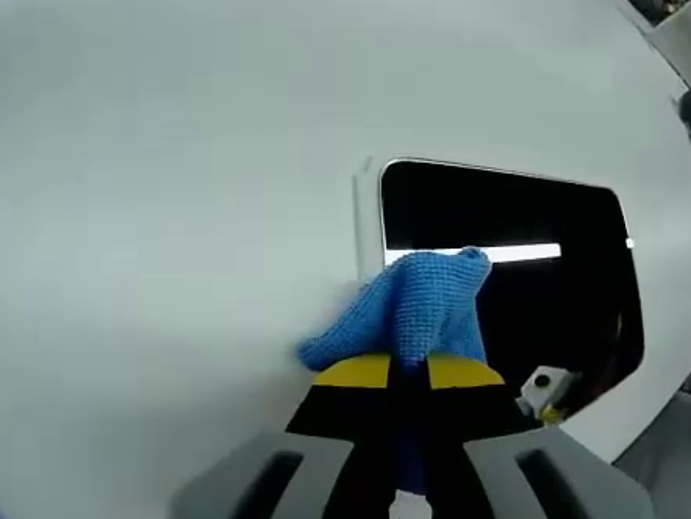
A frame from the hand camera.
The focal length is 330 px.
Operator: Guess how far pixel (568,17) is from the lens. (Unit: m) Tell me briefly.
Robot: 0.302 m or so.
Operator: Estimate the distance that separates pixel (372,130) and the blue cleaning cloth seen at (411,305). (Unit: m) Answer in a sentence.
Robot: They're about 0.096 m apart.
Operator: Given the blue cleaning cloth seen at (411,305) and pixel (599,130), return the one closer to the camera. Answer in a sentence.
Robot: That would be the blue cleaning cloth seen at (411,305).
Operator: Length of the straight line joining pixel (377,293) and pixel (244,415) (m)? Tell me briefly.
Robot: About 0.077 m apart.
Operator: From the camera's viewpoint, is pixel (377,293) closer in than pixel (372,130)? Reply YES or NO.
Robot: YES
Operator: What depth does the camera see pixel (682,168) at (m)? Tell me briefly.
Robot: 0.331 m.
